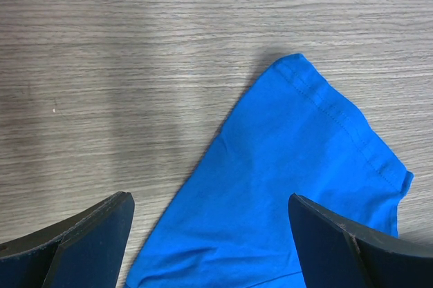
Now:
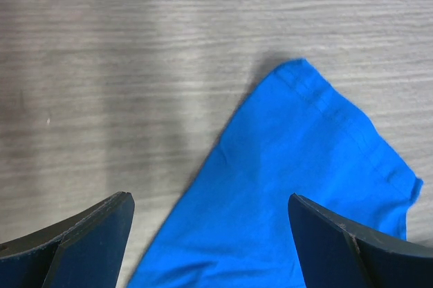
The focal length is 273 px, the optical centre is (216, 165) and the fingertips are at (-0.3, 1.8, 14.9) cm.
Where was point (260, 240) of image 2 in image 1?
[257, 228]
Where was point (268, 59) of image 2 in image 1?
[263, 54]
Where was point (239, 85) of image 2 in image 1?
[235, 78]
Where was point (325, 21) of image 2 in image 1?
[316, 18]
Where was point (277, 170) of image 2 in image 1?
[274, 160]
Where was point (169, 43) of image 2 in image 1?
[168, 38]
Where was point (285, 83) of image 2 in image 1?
[283, 77]
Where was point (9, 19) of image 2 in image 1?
[17, 13]
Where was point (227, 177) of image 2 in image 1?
[227, 167]
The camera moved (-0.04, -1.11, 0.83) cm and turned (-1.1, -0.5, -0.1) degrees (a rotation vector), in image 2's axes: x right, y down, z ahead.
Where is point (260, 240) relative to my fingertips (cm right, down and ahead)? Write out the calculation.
Match in image 1: (257, 228)
Lens distortion: small
Corrected for the turn = (257, 228) rotated by (1.1, 0.5, 0.1) degrees = (259, 223)
Parallax in y = 223 − 240 = -17 px
Pixels from centre = 223 − 165 = 58 px
Depth = (focal length × move down − pixels from centre × move ahead) ÷ parallax = (273 × (-1.11) − 58 × 0.83) ÷ (-17) = (-303.03 − 48.14) ÷ (-17) = -351.17 ÷ (-17) = 20.7 cm
Right of the camera = (x − centre x) × depth ÷ focal length = (260 − 216) × 20.7 ÷ 273 = 3.3 cm
Down from the camera = (y − centre y) × depth ÷ focal length = (240 − 165) × 20.7 ÷ 273 = 5.7 cm
From the fingertips = (right, down, depth) − fingertips = (3.3, 5.7, 20.7) − (-0.3, 1.8, 14.9) = (3.6, 3.9, 5.8) cm
Between the fingers? no
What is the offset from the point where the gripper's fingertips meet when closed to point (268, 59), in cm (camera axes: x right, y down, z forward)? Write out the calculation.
Match in image 1: (263, 54)
Lens distortion: small
Corrected for the turn = (263, 54) rotated by (1.1, 0.5, 0.1) degrees = (266, 48)
Parallax in y = 48 − 59 = -11 px
Pixels from centre = 48 − 165 = -117 px
Depth = (focal length × move down − pixels from centre × move ahead) ÷ parallax = (273 × (-1.11) − (-117) × 0.83) ÷ (-11) = (-303.03 − (-97.11)) ÷ (-11) = -205.92 ÷ (-11) = 18.7 cm
Right of the camera = (x − centre x) × depth ÷ focal length = (268 − 216) × 18.7 ÷ 273 = 3.6 cm
Down from the camera = (y − centre y) × depth ÷ focal length = (59 − 165) × 18.7 ÷ 273 = -7.3 cm
From the fingertips = (right, down, depth) − fingertips = (3.6, -7.3, 18.7) − (-0.3, 1.8, 14.9) = (3.9, -9.1, 3.8) cm
Between the fingers? no
